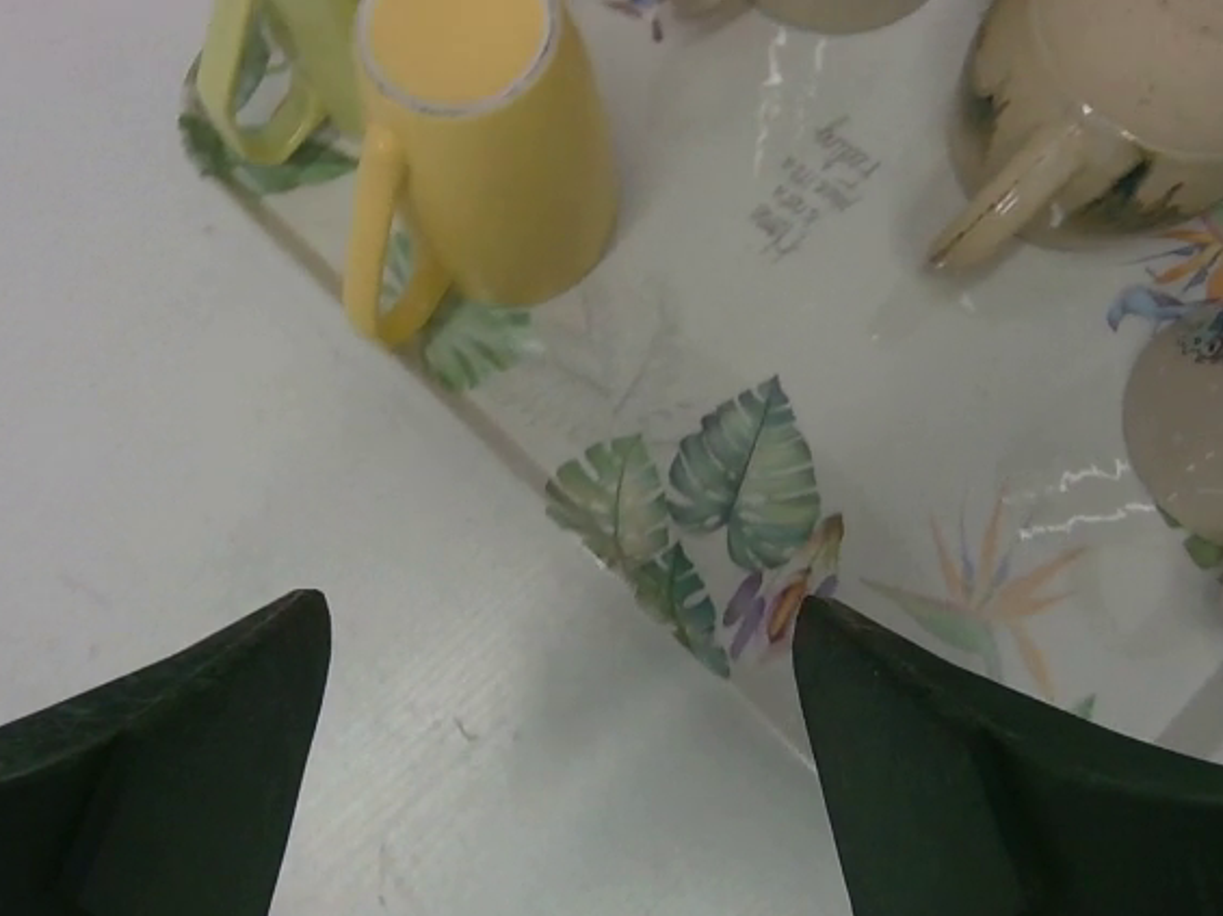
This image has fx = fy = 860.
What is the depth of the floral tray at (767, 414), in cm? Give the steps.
Physical size ≈ 26.0 cm
Edges: (412, 366), (1126, 373)
Apparent size = √((1126 − 412)² + (373 − 366)²) = 714 px
Distance = focal length × physical size ÷ apparent size = 860 × 26.0 ÷ 714 = 31.3 cm
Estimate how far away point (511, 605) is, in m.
0.309
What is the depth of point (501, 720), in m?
0.303
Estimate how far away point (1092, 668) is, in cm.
29.1
